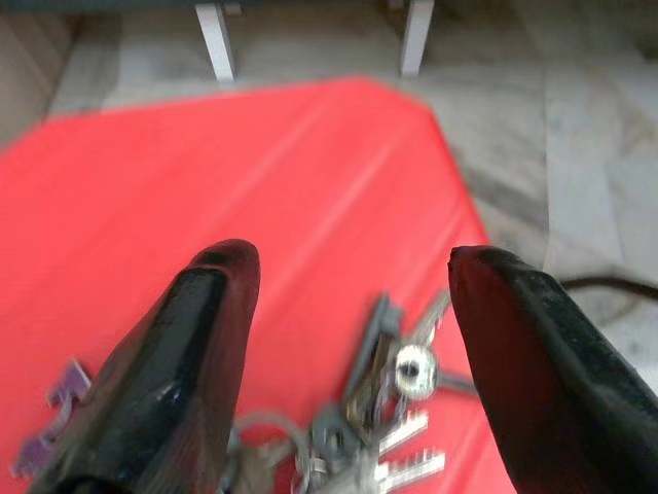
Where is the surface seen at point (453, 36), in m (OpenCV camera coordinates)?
(0.286, -0.467, 0.932)

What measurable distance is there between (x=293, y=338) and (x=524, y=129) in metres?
0.803

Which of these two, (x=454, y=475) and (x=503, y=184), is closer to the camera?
(x=454, y=475)

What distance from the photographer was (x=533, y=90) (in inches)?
33.72

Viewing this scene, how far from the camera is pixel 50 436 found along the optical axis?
0.151 m

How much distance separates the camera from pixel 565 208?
0.730 m

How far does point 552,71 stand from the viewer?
0.878 meters

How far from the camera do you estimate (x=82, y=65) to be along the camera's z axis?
2.977 feet

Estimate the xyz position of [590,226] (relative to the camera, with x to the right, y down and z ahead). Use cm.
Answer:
(45.5, -2.8, 71.1)

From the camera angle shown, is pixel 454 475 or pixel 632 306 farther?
pixel 632 306

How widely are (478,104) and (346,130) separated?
2.349ft

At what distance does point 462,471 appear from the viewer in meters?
0.144

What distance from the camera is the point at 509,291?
7.1 centimetres

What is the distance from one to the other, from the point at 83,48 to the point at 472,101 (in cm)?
86.3

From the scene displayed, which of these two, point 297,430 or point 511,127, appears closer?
point 297,430

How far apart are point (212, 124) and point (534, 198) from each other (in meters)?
0.671

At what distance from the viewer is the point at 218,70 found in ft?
2.804
